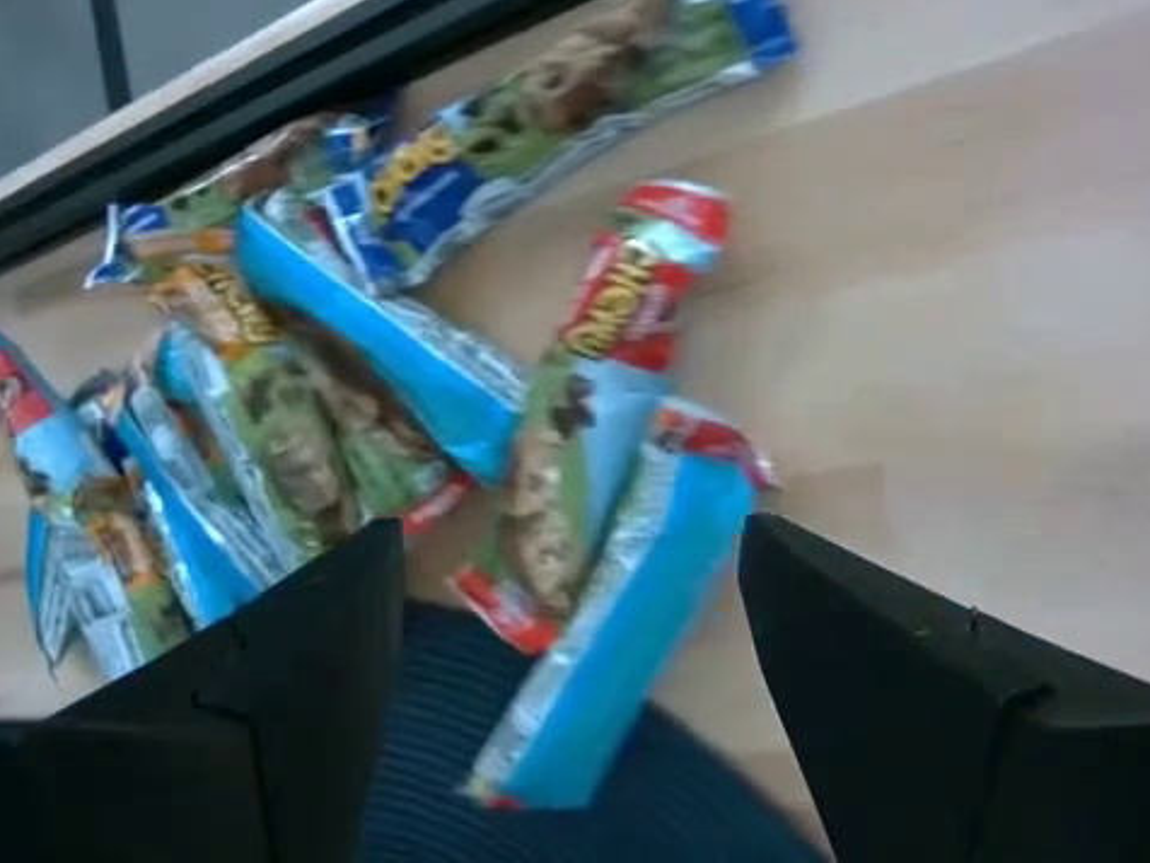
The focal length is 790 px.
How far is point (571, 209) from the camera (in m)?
0.224
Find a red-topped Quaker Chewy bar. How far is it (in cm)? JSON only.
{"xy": [597, 383], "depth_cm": 20.6}
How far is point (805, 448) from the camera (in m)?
0.199
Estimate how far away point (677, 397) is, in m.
0.213
